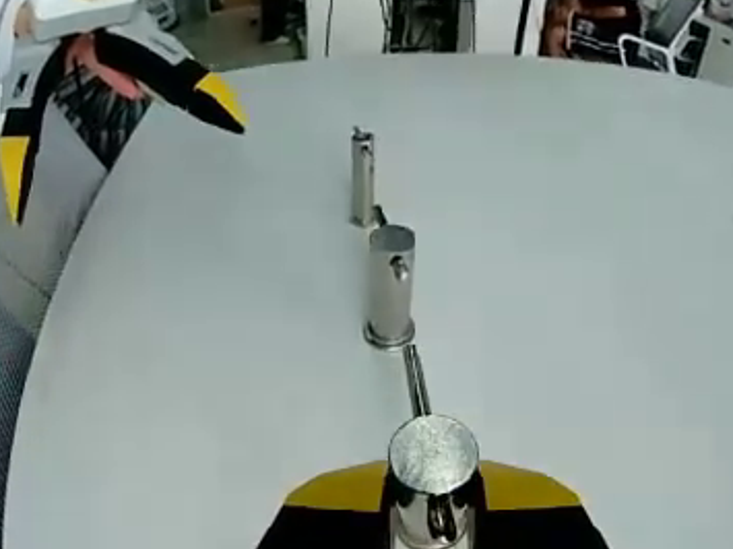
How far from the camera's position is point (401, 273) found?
0.566 feet

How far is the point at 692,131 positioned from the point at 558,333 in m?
0.454

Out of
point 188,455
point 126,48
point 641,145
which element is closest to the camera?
point 188,455

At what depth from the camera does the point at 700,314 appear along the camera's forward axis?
22.5cm

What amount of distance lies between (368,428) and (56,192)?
334 millimetres

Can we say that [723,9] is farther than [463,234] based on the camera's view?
Yes

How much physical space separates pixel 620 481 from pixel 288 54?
3.384 m

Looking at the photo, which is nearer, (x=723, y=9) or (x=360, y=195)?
(x=360, y=195)

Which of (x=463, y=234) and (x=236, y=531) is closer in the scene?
(x=236, y=531)

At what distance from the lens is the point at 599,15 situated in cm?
168.9

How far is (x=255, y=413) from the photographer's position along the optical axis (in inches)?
7.65

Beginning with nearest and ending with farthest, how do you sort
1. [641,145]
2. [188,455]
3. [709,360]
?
1. [188,455]
2. [709,360]
3. [641,145]

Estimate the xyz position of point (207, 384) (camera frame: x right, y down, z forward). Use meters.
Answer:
(-0.080, 0.055, 0.205)

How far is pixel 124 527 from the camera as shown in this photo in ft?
0.490

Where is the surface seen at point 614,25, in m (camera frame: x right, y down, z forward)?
(1.207, -1.260, 1.680)

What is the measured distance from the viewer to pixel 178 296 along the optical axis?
249mm

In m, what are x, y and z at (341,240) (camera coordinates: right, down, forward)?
(-0.016, -0.022, 0.281)

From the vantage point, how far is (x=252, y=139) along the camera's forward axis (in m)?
0.390

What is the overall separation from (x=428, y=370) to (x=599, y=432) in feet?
0.297

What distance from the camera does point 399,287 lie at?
0.190m

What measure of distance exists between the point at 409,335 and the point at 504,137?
0.843 feet

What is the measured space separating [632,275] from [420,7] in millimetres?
2564

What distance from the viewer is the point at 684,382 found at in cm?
19.2
